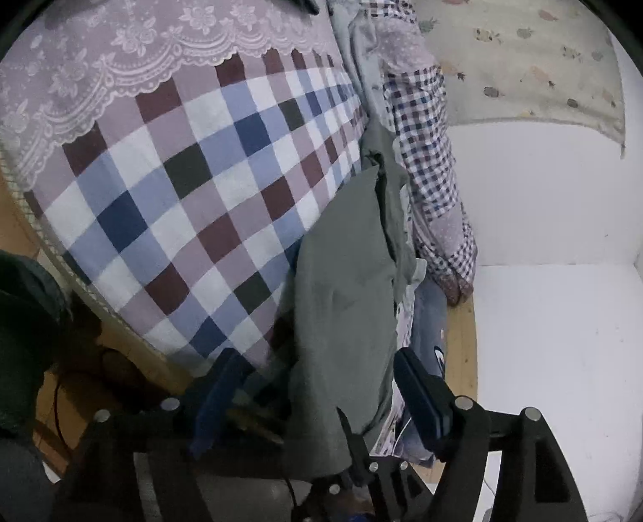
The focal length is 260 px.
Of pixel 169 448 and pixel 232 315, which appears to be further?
pixel 232 315

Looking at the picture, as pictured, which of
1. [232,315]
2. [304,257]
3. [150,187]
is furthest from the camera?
[304,257]

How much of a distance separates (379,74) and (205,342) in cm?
64.7

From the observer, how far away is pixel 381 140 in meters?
0.469

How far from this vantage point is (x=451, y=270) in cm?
127.7

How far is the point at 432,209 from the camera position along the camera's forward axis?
106.6 centimetres

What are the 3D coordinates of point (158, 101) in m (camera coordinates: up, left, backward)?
(0.089, 0.087, -0.099)

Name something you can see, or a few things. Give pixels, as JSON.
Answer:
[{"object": "white wall", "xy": [551, 202]}]

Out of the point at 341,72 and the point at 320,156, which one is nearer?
the point at 320,156

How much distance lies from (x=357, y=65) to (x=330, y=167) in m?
0.360

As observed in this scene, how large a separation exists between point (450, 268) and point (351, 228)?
1184mm

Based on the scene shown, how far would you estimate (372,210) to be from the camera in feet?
1.159

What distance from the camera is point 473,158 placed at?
1.259m

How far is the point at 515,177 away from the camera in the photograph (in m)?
1.221

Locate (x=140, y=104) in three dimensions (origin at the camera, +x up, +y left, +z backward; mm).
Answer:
(86, 93, -93)

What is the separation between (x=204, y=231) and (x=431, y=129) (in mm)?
995

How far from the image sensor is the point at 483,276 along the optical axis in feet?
5.455

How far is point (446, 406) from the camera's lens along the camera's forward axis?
0.070m
